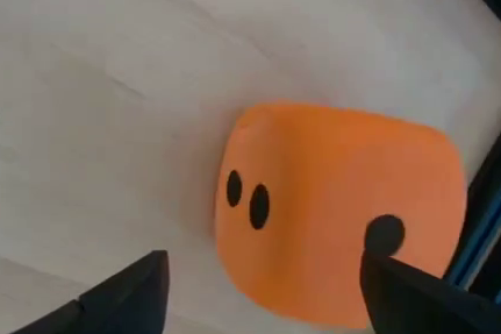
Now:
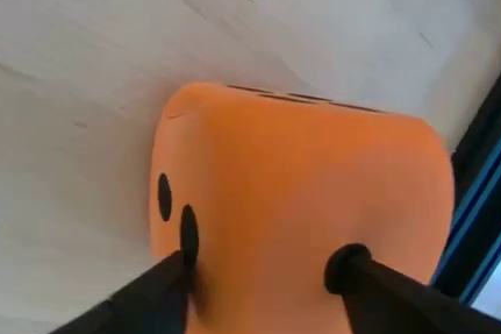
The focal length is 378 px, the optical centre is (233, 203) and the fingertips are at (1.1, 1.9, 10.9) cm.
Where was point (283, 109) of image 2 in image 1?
[338, 115]
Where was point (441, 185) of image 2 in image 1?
[454, 183]
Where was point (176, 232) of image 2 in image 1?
[241, 207]
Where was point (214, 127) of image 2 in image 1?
[282, 123]
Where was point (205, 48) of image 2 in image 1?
[267, 81]
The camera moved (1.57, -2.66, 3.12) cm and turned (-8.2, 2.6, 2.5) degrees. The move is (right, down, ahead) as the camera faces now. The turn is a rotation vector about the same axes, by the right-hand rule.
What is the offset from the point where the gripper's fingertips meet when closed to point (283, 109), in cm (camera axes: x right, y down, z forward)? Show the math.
In image 1: (338, 115)
Lens distortion: small
Without the rotation = (338, 115) rotated by (8.2, -2.6, -2.5) degrees = (319, 53)
Parallax in y = 53 - 109 = -56 px
Pixels from centre = 53 - 203 = -150 px
Depth = (focal length * move down - pixels from centre * move ahead) / parallax = (378 * (-2.66) - (-150) * 3.12) / (-56) = (-1005.48 - (-468)) / (-56) = -537.48 / (-56) = 9.6 cm
Right of the camera = (x - centre x) * depth / focal length = (283 - 233) * 9.6 / 378 = 1.3 cm
Down from the camera = (y - centre y) * depth / focal length = (109 - 203) * 9.6 / 378 = -2.4 cm
Offset = (right, down, depth) - fingertips = (1.3, -2.4, 9.6) - (1.1, 1.9, 10.9) = (0.2, -4.3, -1.3) cm
Would closing now pinch that exact spot? no
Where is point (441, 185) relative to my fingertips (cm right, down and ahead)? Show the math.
In image 1: (454, 183)
Lens distortion: small
Without the rotation = (454, 183) rotated by (8.2, -2.6, -2.5) degrees = (433, 120)
Parallax in y = 120 - 185 = -65 px
Pixels from centre = 120 - 203 = -83 px
Depth = (focal length * move down - pixels from centre * move ahead) / parallax = (378 * (-2.66) - (-83) * 3.12) / (-65) = (-1005.48 - (-258.96)) / (-65) = -746.52 / (-65) = 11.5 cm
Right of the camera = (x - centre x) * depth / focal length = (441 - 233) * 11.5 / 378 = 6.3 cm
Down from the camera = (y - centre y) * depth / focal length = (185 - 203) * 11.5 / 378 = -0.5 cm
Offset = (right, down, depth) - fingertips = (6.3, -0.5, 11.5) - (1.1, 1.9, 10.9) = (5.2, -2.4, 0.6) cm
Would closing now pinch that exact spot? no
